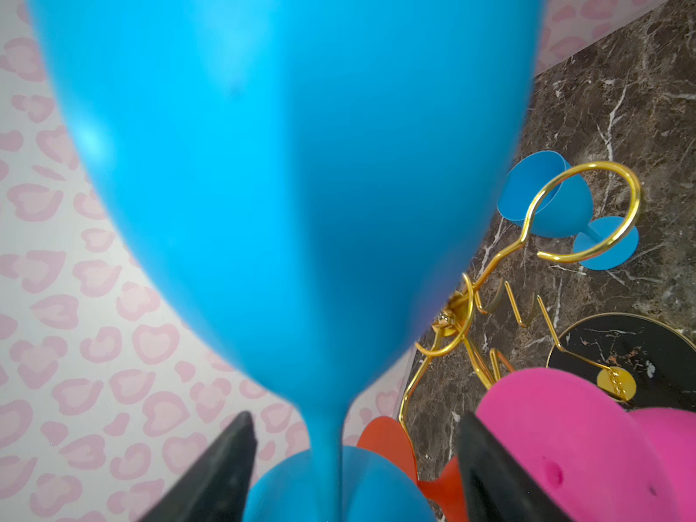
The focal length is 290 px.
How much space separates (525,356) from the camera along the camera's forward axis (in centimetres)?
44.1

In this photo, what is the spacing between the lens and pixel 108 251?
0.503 meters

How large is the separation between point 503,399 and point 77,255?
0.629 metres

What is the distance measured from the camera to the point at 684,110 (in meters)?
0.366

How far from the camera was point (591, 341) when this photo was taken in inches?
13.96

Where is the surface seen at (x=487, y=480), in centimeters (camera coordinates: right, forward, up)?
(3.6, 7.5, -5.3)

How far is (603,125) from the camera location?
0.455 meters

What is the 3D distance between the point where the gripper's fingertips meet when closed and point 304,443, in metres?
0.612

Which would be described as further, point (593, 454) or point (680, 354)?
point (680, 354)

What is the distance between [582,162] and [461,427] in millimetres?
546

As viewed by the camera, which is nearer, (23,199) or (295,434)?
(23,199)

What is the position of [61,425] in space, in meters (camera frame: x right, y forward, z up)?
(-0.459, 0.481, -0.248)

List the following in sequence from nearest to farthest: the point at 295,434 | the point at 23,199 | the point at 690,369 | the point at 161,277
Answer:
1. the point at 161,277
2. the point at 690,369
3. the point at 23,199
4. the point at 295,434

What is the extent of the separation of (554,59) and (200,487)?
907mm

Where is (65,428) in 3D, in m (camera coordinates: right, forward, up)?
(-0.455, 0.483, -0.253)

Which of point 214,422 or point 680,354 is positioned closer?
point 680,354

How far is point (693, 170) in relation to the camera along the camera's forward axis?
0.338 metres

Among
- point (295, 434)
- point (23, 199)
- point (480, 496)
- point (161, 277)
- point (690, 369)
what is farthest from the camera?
point (295, 434)

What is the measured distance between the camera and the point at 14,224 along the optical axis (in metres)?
0.462

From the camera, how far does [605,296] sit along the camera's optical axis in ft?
1.229

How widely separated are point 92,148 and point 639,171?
22.20 inches

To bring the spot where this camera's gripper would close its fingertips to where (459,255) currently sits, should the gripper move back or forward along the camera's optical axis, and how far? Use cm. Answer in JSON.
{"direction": "back", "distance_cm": 5.0}

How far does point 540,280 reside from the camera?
46.0 centimetres

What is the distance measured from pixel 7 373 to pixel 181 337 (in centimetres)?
23.5

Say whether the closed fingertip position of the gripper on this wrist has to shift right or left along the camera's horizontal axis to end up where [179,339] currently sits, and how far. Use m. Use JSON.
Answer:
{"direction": "left", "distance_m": 0.308}

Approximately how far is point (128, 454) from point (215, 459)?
24.30 inches

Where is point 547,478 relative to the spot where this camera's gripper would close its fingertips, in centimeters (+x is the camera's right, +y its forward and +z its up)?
(7.5, 1.6, -2.9)
